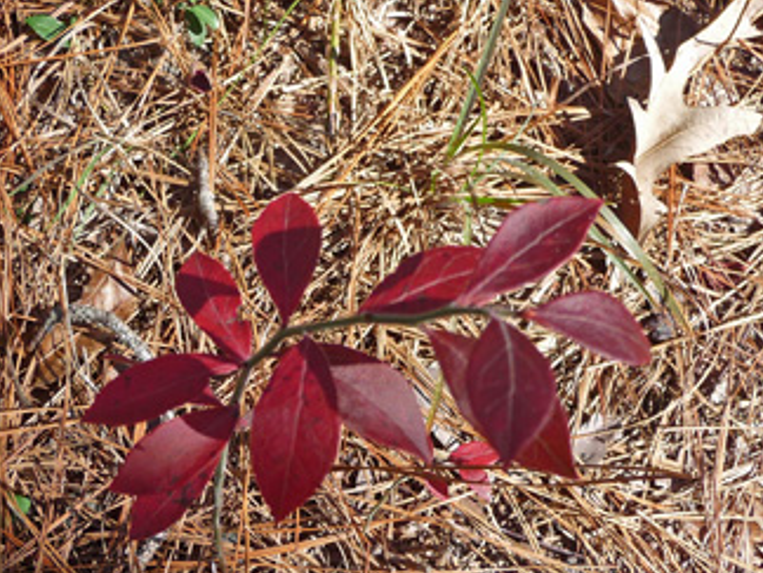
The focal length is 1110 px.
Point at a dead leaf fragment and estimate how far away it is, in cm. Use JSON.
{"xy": [679, 119], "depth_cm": 42.3}
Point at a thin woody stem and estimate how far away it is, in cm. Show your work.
Pixel: (314, 331)
Endpoints: (213, 482), (465, 305)
Apparent span = √((465 - 213)² + (482 - 305)²) = 308 px
True span ≈ 8.1 cm
Depth = focal length · true span / apparent span = 1110 · 8.1 / 308 = 29.2 cm
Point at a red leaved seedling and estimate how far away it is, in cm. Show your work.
Pixel: (359, 378)
Endpoints: (85, 420), (622, 307)
Apparent span = √((622 - 85)² + (420 - 307)²) = 549 px
True span ≈ 14.5 cm
Depth = focal length · true span / apparent span = 1110 · 14.5 / 549 = 29.3 cm
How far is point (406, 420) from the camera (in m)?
0.291
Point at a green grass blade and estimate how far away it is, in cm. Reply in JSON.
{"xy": [481, 74], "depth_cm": 39.8}
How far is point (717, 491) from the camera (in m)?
0.409
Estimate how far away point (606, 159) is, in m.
0.441
